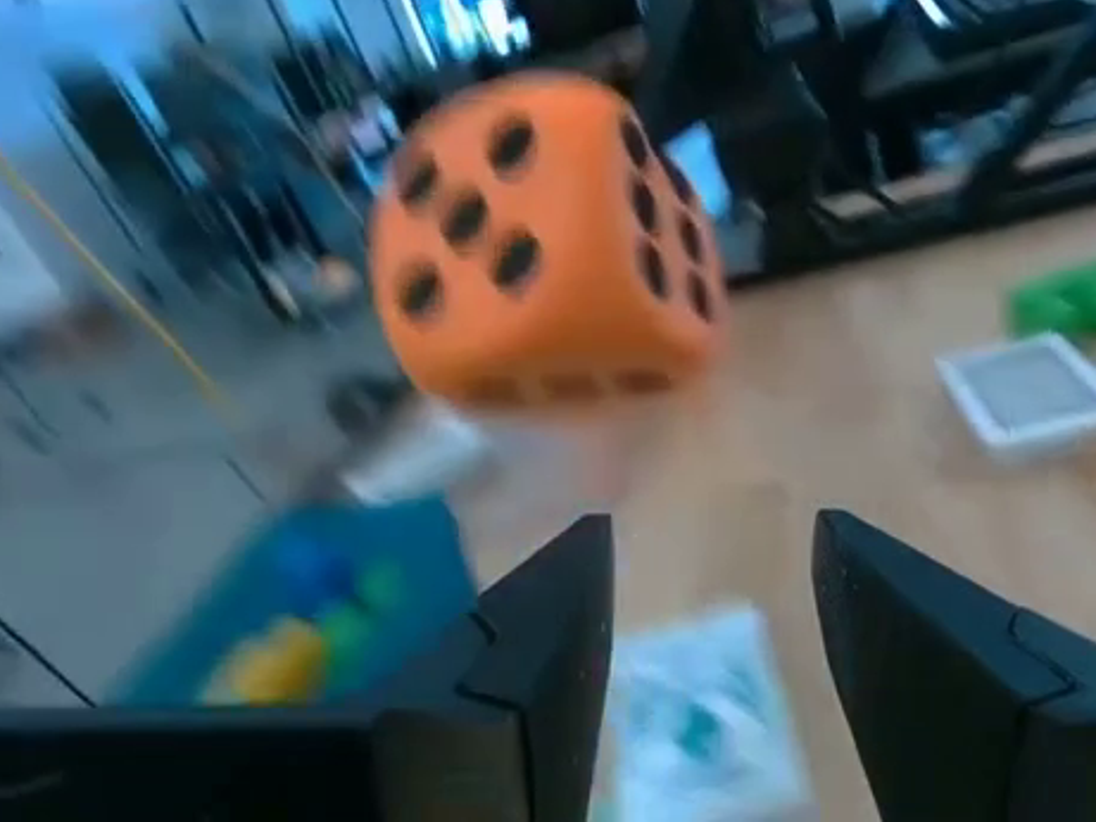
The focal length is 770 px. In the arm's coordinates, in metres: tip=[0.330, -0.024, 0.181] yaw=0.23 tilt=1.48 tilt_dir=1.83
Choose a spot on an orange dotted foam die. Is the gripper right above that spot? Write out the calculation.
Orange dotted foam die: pixel (548, 283)
Where the gripper would land: below the picture
Gap right in the picture ~ -0.029 m
Gap up in the picture ~ 0.093 m
Picture right, in the arm's axes = (cos(yaw), sin(yaw)) = (cos(0.23), sin(0.23)) = (0.974, 0.228)
Picture up, in the arm's axes = (-sin(yaw), cos(yaw)) = (-0.228, 0.974)
Move = gap right * picture right + gap up * picture up = -0.029 * (0.974, 0.228) + 0.093 * (-0.228, 0.974) = (-0.049, 0.084) m
Goal = tip + move = (0.330, -0.024) + (-0.049, 0.084) = (0.281, 0.060) m
Distance to move = sqrt((-0.049)**2 + 0.084**2) = 0.097 m
Lined up (within 0.02 m)? 0.097 >= 0.02, so no
